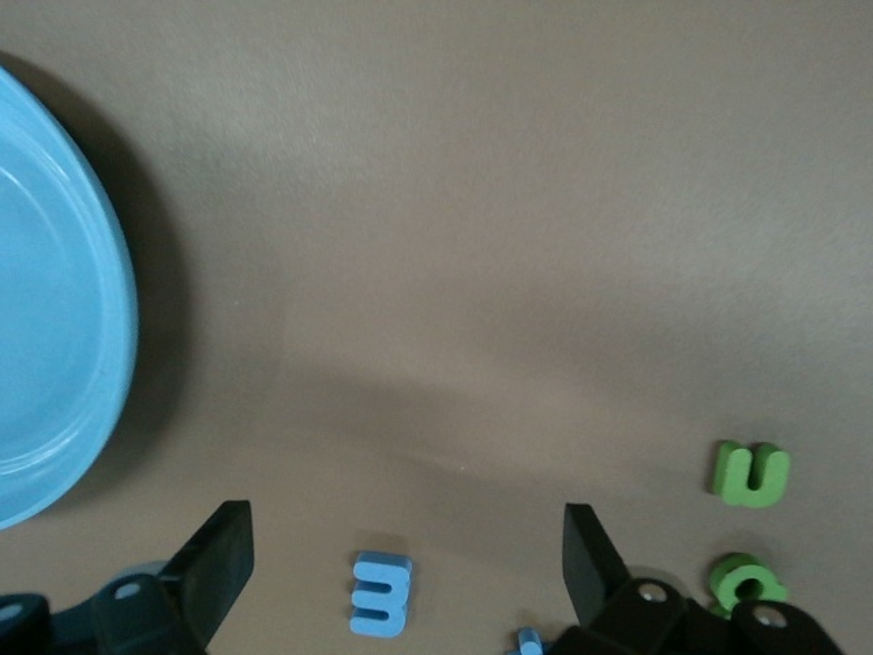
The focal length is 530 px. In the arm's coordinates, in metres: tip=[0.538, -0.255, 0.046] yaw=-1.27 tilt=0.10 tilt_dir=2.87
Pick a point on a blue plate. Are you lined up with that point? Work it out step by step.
Blue plate: at (68, 294)
Where the gripper would land: (423, 461)
Gap right in the picture ≈ -0.137 m
Gap up in the picture ≈ 0.072 m
Picture right, in the arm's axes = (cos(yaw), sin(yaw)) = (cos(-1.27), sin(-1.27)) = (0.296, -0.955)
Picture up, in the arm's axes = (-sin(yaw), cos(yaw)) = (0.955, 0.296)
Move = gap right * picture right + gap up * picture up = -0.137 * (0.296, -0.955) + 0.072 * (0.955, 0.296) = (0.028, 0.152) m
Goal = tip + move = (0.538, -0.255) + (0.028, 0.152) = (0.566, -0.103) m
Distance to move = sqrt(0.028^2 + 0.152^2) = 0.155 m
Lined up (within 0.02 m)? 0.155 >= 0.02, so no
